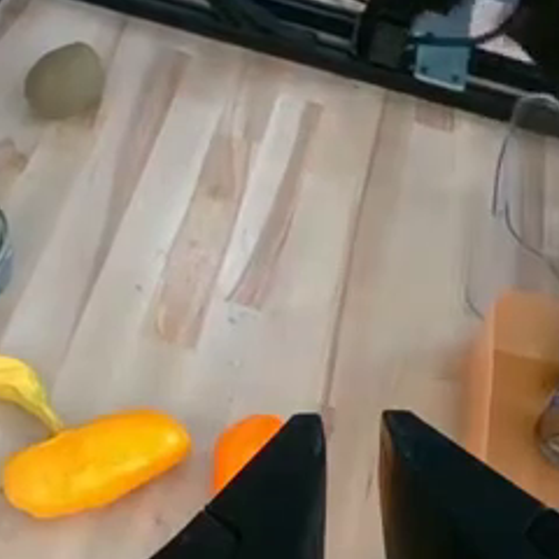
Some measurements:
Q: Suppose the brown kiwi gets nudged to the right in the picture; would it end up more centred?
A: Yes
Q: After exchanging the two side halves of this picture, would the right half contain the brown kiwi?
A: Yes
